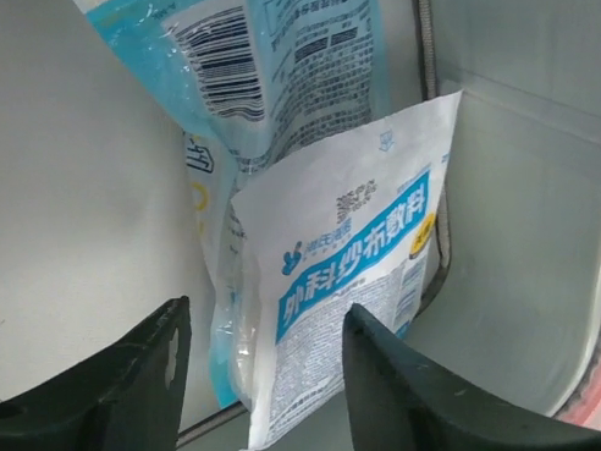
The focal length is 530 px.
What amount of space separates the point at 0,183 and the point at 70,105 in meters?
0.029

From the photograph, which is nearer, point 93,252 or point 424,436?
point 424,436

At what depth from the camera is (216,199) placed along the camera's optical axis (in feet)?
0.506

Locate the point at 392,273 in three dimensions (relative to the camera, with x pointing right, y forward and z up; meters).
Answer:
(0.031, 0.181, -0.016)

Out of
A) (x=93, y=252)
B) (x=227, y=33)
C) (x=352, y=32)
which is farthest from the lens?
(x=93, y=252)

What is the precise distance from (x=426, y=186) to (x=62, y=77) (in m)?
0.112

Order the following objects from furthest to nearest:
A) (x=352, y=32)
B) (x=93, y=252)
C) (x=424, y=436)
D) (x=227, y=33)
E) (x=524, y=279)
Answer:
(x=524, y=279)
(x=93, y=252)
(x=352, y=32)
(x=227, y=33)
(x=424, y=436)

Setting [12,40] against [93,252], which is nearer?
[12,40]

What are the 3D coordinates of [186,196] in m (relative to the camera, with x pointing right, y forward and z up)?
(-0.037, 0.170, 0.009)

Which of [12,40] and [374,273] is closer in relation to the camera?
[12,40]

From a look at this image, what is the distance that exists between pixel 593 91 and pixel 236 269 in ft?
0.321

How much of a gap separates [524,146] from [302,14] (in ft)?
0.244

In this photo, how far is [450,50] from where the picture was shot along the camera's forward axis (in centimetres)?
16.2

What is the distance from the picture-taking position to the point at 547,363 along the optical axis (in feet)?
0.614

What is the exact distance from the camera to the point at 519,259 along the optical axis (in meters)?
0.183

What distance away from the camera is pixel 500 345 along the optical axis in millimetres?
201

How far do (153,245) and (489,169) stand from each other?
111mm

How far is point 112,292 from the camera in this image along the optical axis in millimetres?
172

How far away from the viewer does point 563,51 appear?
0.130 metres

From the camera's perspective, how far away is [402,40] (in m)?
0.166

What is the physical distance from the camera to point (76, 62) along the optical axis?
136 millimetres

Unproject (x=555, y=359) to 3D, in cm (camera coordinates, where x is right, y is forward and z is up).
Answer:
(8.7, 18.5, -4.6)

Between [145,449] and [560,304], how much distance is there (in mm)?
140
